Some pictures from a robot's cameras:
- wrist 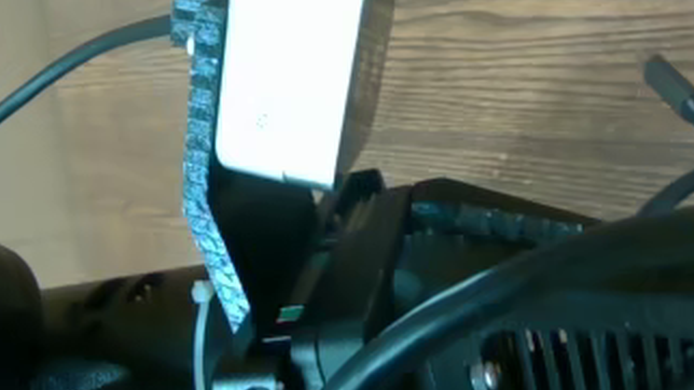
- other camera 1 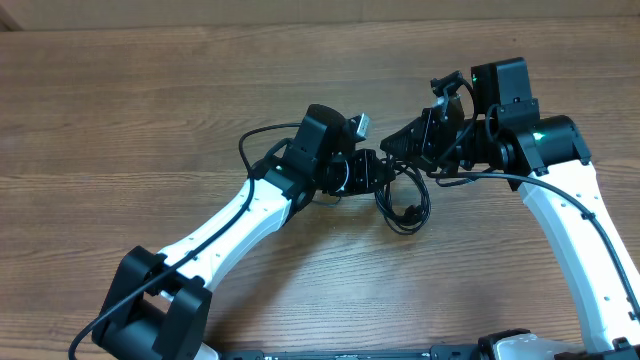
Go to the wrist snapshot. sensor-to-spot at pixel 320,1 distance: 11 cm
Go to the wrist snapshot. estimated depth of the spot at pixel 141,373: 15 cm
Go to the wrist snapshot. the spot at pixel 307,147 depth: 12 cm
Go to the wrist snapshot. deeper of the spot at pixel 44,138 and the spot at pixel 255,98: the spot at pixel 44,138
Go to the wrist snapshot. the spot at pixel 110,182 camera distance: 81 cm
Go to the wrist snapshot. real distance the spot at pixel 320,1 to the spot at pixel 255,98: 2 cm
